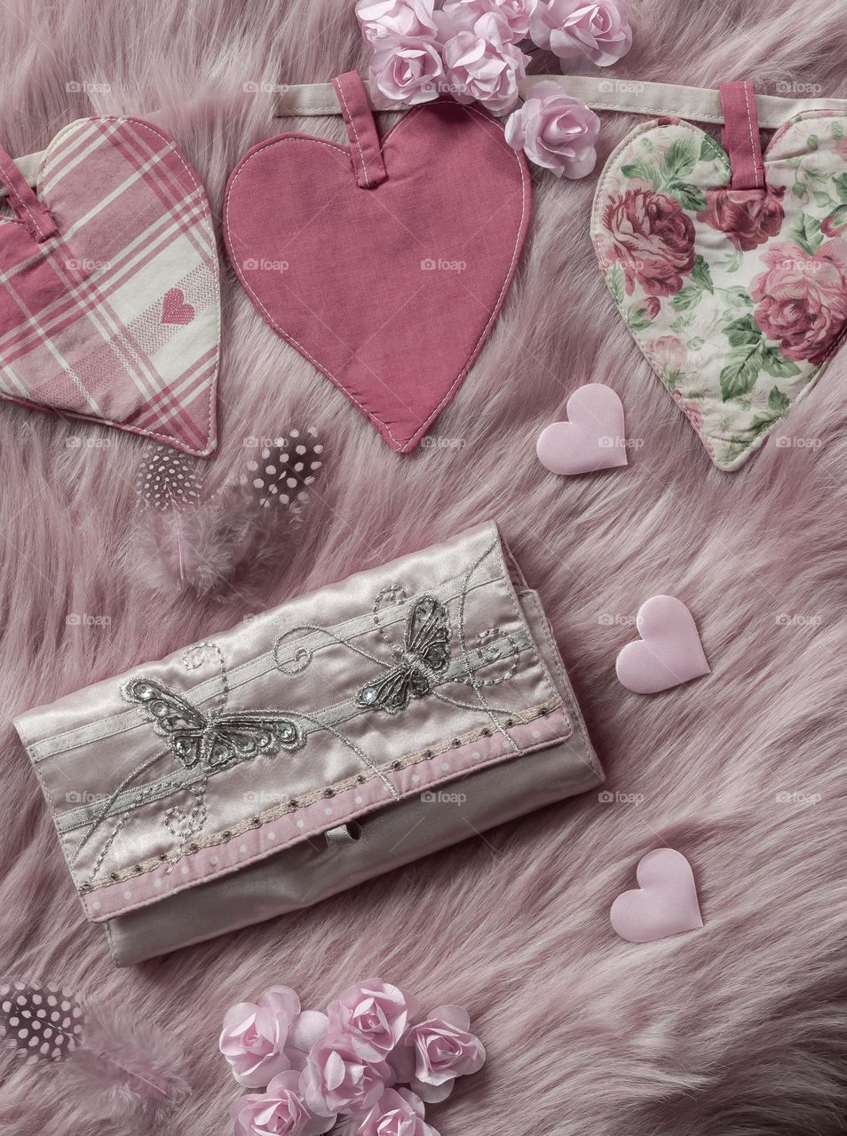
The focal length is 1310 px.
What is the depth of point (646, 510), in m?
0.52
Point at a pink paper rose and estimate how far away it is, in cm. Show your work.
Position in the image: (268, 1037)
Endpoints: (230, 1063), (312, 1010)
Apparent span = √((312 - 230)² + (1063 - 1010)²) = 98 px
Physical span ≈ 3.7 cm
Depth = focal length · physical span / apparent span = 1310 · 3.7 / 98 = 49.5 cm
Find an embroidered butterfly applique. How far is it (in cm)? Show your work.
Position in the image: (210, 729)
Endpoints: (124, 697), (296, 749)
Apparent span = √((296 - 124)² + (749 - 697)²) = 180 px
Physical span ≈ 6.8 cm
Depth = focal length · physical span / apparent span = 1310 · 6.8 / 180 = 49.5 cm
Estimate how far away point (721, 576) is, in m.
0.52
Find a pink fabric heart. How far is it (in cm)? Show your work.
Position in the image: (384, 250)
Endpoints: (357, 76), (394, 447)
Apparent span = √((394 - 357)² + (447 - 76)²) = 373 px
Physical span ≈ 14.6 cm
Depth = focal length · physical span / apparent span = 1310 · 14.6 / 373 = 51.3 cm
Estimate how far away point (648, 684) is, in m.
0.52
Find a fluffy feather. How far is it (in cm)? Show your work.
Position in the image: (126, 1072)
Endpoints: (74, 1051), (186, 1098)
Apparent span = √((186 - 74)² + (1098 - 1051)²) = 121 px
Physical span ≈ 4.6 cm
Depth = focal length · physical span / apparent span = 1310 · 4.6 / 121 = 49.8 cm
